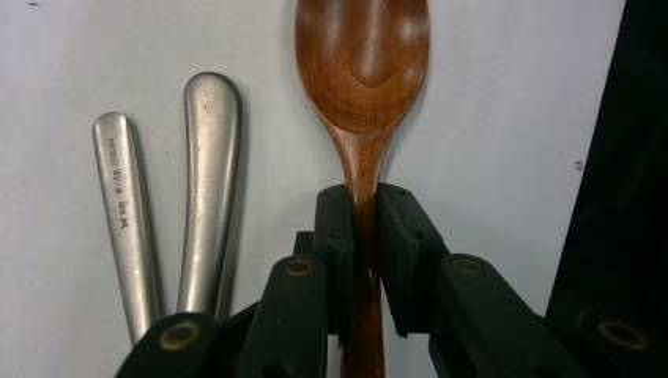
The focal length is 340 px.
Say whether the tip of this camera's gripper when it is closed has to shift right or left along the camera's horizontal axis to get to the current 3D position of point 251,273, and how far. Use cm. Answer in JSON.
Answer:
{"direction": "left", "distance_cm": 3.6}

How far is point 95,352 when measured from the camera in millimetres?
107

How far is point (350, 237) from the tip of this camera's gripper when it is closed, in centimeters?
4.1

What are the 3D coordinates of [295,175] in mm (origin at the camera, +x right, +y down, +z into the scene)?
(-13, -5, 113)

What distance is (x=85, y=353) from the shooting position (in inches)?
4.21

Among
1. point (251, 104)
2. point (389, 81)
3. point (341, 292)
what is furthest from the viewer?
point (251, 104)

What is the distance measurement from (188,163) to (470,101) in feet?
0.32

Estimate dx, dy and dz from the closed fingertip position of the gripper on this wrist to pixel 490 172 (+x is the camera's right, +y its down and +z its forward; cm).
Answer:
(4.3, -1.3, 0.0)

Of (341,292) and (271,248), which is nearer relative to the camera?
(341,292)

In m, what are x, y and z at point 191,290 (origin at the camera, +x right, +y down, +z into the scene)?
(-0.044, 0.031, 0.105)

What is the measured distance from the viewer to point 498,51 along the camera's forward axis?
0.12m

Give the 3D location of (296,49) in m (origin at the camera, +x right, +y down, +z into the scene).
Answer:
(-0.010, -0.039, 0.094)

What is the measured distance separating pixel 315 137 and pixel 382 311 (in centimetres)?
5.8

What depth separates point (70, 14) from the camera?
0.12 m

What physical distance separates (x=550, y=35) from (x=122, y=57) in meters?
0.15

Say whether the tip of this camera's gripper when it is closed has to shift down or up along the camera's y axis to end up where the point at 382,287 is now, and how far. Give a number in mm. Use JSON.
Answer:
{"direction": "down", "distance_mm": 19}

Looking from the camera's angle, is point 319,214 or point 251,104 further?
point 251,104

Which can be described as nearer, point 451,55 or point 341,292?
point 341,292

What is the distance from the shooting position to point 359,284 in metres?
0.09

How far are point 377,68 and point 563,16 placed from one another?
0.08 m

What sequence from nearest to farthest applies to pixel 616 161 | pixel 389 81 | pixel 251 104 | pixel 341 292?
1. pixel 341 292
2. pixel 389 81
3. pixel 251 104
4. pixel 616 161

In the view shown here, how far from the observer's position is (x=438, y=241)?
0.231 feet

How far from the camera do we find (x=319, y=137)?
0.374 ft

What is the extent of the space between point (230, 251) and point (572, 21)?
0.464 feet

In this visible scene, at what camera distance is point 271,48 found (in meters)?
0.12

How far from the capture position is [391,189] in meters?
0.09
